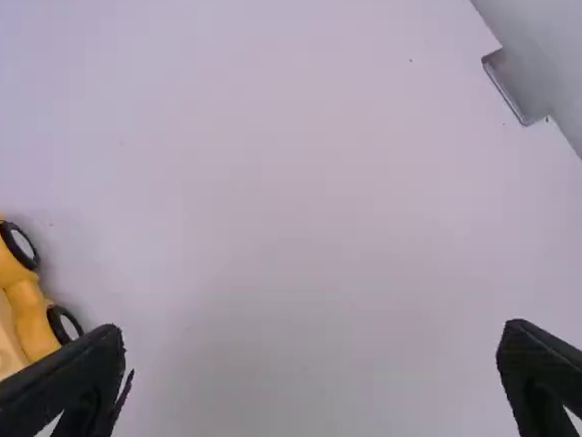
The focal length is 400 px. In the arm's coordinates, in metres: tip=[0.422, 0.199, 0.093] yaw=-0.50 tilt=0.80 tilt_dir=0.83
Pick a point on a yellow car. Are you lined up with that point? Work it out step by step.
Yellow car: pixel (27, 331)
Where the gripper would land if lowered vertically: (258, 337)
Error right in the image ≈ -0.102 m
Error up in the image ≈ 0.003 m
Image right, in the arm's axes = (cos(yaw), sin(yaw)) = (cos(-0.50), sin(-0.50)) = (0.878, -0.479)
Image up, in the arm's axes = (-sin(yaw), cos(yaw)) = (0.479, 0.878)
Move = error right · image right + error up · image up = -0.102 · (0.878, -0.479) + 0.003 · (0.479, 0.878) = (-0.088, 0.051) m
Goal = tip + move = (0.422, 0.199) + (-0.088, 0.051) = (0.334, 0.250) m
Length of the move = √((-0.088)² + 0.051²) = 0.102 m
Lined up (within 0.02 m)? 0.102 ≥ 0.02, so no
